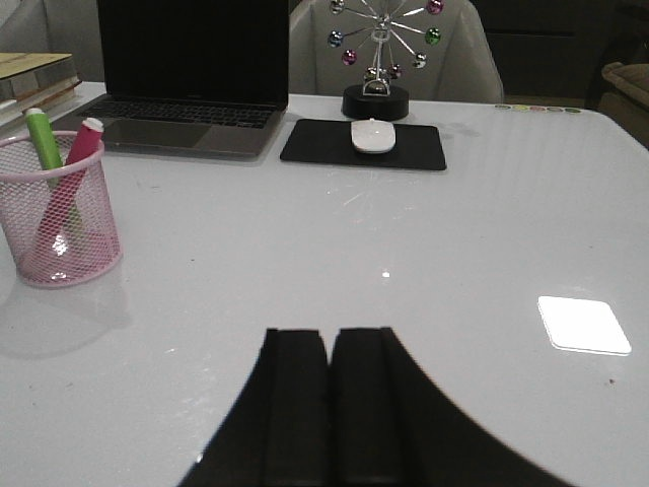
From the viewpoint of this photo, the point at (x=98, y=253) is 41cm away.
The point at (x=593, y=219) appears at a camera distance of 51cm.
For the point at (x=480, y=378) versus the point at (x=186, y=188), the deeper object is the point at (x=186, y=188).
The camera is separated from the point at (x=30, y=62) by 74cm.
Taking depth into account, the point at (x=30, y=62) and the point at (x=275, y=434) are 83cm apart.
